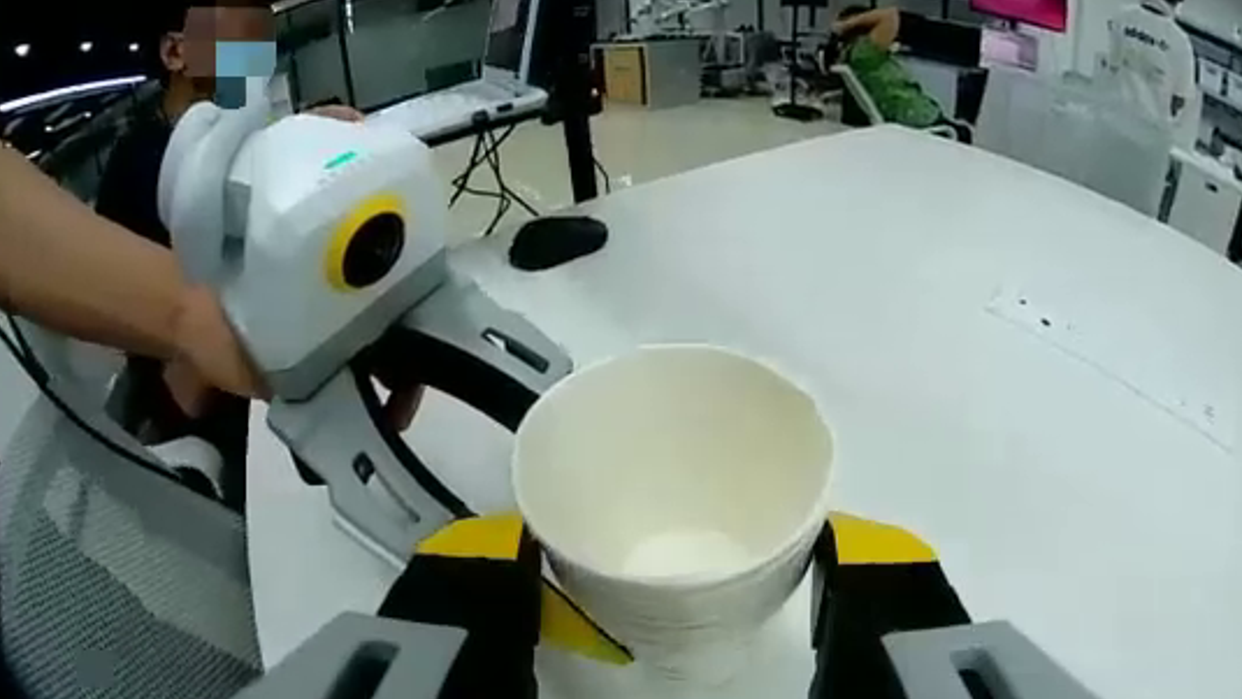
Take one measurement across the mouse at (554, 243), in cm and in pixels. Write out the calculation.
True size ≈ 9.3 cm
Edge pixels: (514, 243), (604, 243)
Size in pixels = 604 - 514 = 90 px
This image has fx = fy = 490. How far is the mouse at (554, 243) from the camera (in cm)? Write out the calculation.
Depth = focal length × true size / size in pixels = 490 × 9.3 / 90 = 50.6 cm
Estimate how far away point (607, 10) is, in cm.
534.5
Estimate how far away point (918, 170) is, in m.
0.715
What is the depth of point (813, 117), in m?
4.027
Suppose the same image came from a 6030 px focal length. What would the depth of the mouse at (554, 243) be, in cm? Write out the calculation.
Depth = focal length × true size / size in pixels = 6030 × 9.3 / 90 = 623.1 cm
